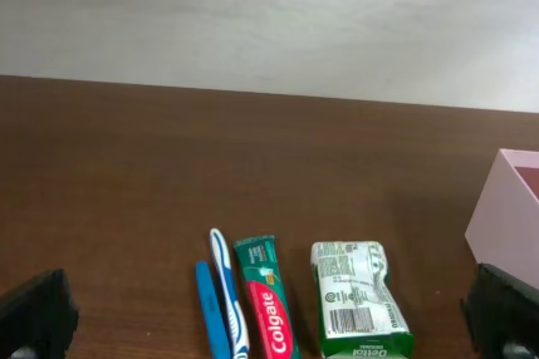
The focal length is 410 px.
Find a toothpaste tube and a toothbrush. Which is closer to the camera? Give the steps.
Toothpaste tube: pixel (254, 249), depth ≈ 32.8 cm
Toothbrush: pixel (238, 326), depth ≈ 26.3 cm
Comparison: 26.3 < 32.8
Closer to the camera: toothbrush
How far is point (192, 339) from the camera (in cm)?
26.8
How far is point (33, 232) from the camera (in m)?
0.345
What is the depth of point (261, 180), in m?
0.431
